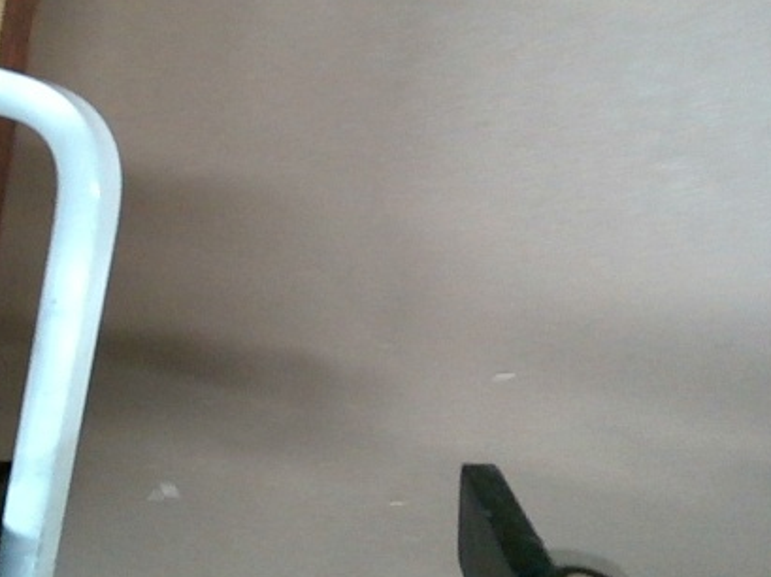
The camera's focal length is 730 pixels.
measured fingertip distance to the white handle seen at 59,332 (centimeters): 7
